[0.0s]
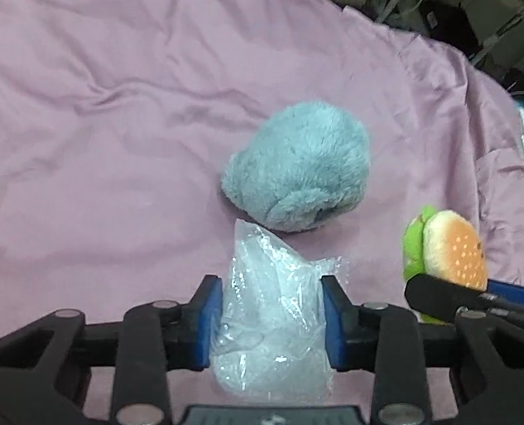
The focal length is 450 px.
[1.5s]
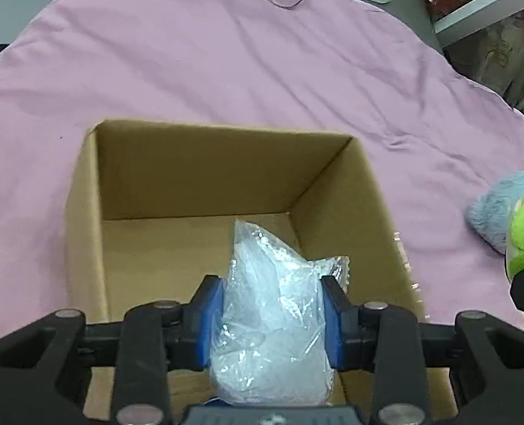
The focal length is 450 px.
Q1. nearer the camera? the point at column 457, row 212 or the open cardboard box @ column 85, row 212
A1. The open cardboard box @ column 85, row 212

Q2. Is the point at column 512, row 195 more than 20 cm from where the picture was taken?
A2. Yes

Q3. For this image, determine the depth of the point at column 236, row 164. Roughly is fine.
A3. Approximately 26 cm

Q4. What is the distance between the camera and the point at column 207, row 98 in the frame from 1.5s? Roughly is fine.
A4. Approximately 37 cm

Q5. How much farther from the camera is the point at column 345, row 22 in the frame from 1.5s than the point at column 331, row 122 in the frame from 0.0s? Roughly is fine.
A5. 25 cm

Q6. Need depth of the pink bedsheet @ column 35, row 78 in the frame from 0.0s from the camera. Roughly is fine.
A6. Approximately 29 cm

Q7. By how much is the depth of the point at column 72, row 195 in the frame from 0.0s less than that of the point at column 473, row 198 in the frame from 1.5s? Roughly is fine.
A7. 18 cm

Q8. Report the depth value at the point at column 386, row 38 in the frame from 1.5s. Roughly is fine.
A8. Approximately 54 cm

